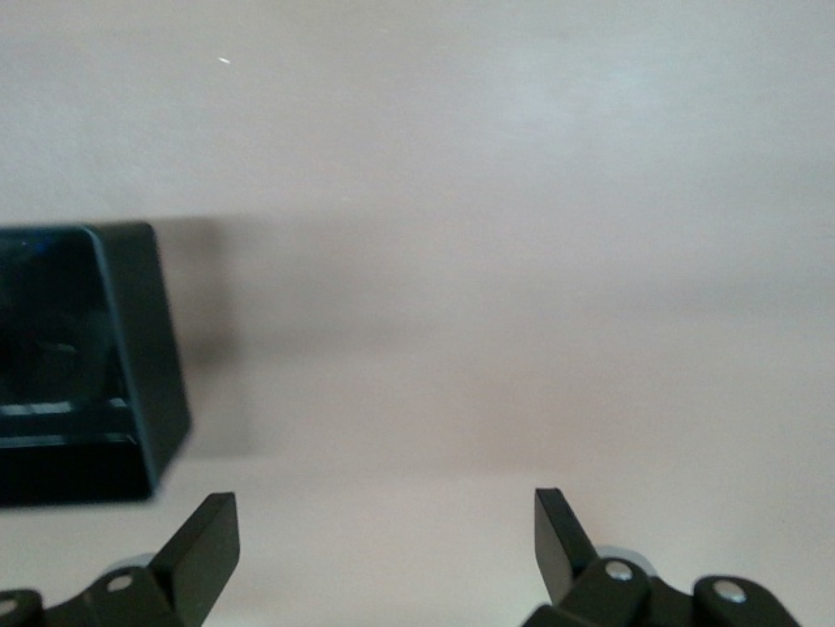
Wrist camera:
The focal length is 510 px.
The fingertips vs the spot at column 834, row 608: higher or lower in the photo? higher
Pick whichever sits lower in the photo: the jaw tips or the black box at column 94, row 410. the jaw tips
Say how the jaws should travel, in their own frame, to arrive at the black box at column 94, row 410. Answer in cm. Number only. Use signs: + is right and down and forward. -29.2, 6.5, 30.3
